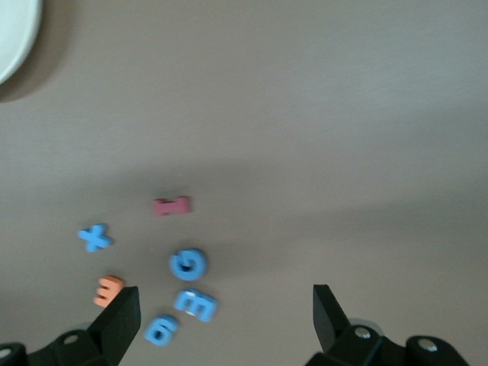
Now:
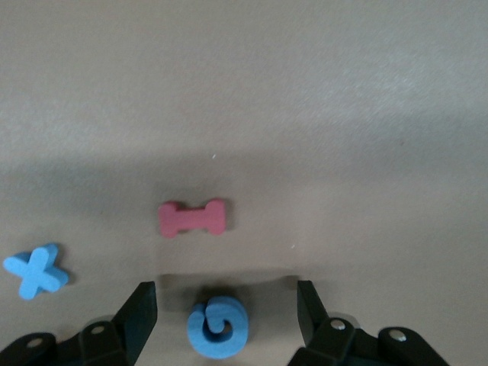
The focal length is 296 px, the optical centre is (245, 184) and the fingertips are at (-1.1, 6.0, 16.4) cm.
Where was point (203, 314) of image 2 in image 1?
[179, 256]
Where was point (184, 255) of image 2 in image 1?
[168, 226]
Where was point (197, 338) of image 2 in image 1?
[176, 269]
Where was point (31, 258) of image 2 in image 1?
[91, 231]
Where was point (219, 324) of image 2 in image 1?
[188, 262]
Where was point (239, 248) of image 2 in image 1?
[196, 221]
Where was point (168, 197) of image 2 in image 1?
[158, 196]
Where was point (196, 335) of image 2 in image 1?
[175, 267]
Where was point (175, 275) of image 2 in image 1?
[164, 236]
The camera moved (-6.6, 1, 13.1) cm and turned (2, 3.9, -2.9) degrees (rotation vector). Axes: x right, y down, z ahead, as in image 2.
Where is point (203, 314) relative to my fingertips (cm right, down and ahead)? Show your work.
Match in image 1: (179, 256)
Lens distortion: small
With the camera's turn undone = (179, 256) rotated by (-2, -3.9, 2.9) degrees = (153, 264)
Disparity in x = 153 - 203 = -50 px
Pixels from centre = 153 - 245 = -92 px
Depth = (focal length * move right - pixels from centre * move ahead) / disparity = (296 * (-6.6) - (-92) * 13.1) / (-50) = (-1953.6 - (-1205.2)) / (-50) = -748.4 / (-50) = 15.0 cm
Right of the camera = (x - centre x) * depth / focal length = (203 - 245) * 15.0 / 296 = -2.1 cm
Down from the camera = (y - centre y) * depth / focal length = (314 - 184) * 15.0 / 296 = 6.6 cm
Offset = (right, down, depth) - fingertips = (-2.1, 6.6, 15.0) - (-1.1, 6.0, 16.4) = (-1.0, 0.6, -1.4) cm
Between the fingers? yes
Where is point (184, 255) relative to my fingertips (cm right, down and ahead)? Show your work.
Match in image 1: (168, 226)
Lens distortion: small
With the camera's turn undone = (168, 226) rotated by (-2, -3.9, 2.9) degrees = (143, 233)
Disparity in x = 143 - 184 = -41 px
Pixels from centre = 143 - 245 = -102 px
Depth = (focal length * move right - pixels from centre * move ahead) / disparity = (296 * (-6.6) - (-102) * 13.1) / (-41) = (-1953.6 - (-1336.2)) / (-41) = -617.4 / (-41) = 15.1 cm
Right of the camera = (x - centre x) * depth / focal length = (184 - 245) * 15.1 / 296 = -3.1 cm
Down from the camera = (y - centre y) * depth / focal length = (255 - 184) * 15.1 / 296 = 3.6 cm
Offset = (right, down, depth) - fingertips = (-3.1, 3.6, 15.1) - (-1.1, 6.0, 16.4) = (-2.0, -2.4, -1.3) cm
Between the fingers? no
